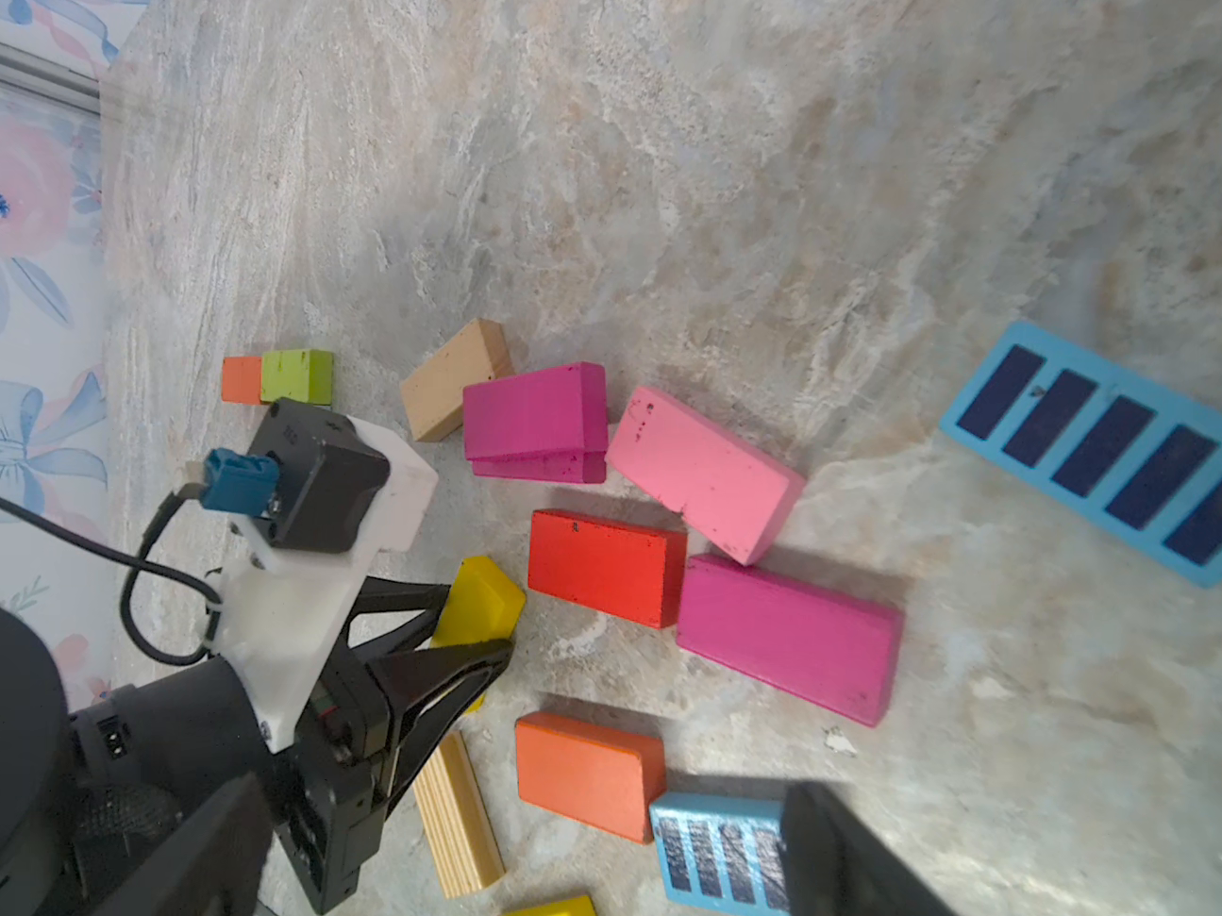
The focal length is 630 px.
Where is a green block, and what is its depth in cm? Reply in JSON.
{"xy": [300, 372], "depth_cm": 37.4}
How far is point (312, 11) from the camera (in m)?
0.398
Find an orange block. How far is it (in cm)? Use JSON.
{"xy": [589, 773], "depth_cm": 23.4}
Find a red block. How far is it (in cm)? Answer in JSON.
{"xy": [608, 564], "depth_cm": 22.9}
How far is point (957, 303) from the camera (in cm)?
17.1
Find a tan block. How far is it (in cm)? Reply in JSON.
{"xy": [476, 359], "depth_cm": 27.6}
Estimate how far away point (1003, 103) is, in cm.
16.5
